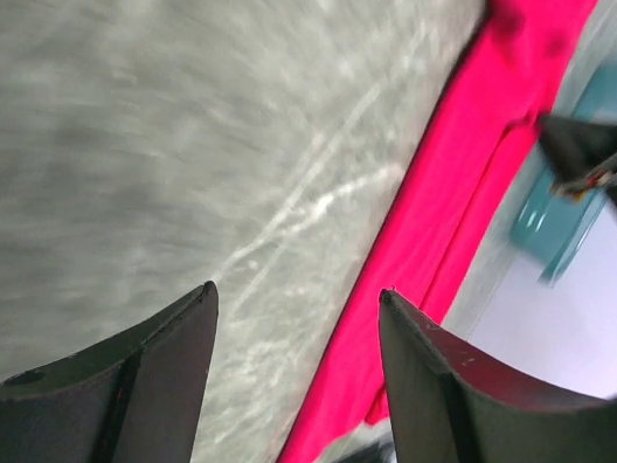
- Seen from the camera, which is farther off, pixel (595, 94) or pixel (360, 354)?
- Pixel (595, 94)
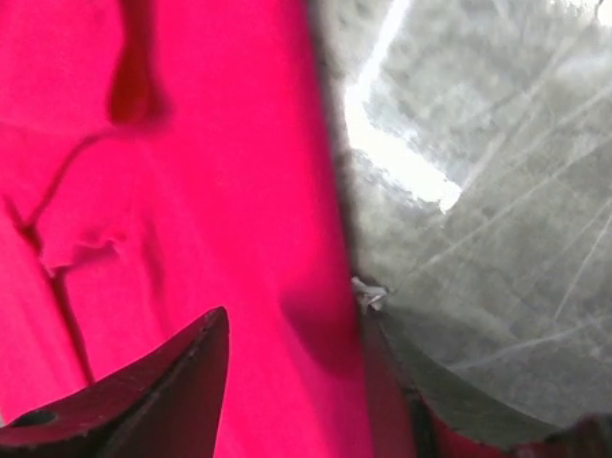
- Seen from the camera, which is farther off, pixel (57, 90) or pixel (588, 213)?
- Pixel (57, 90)
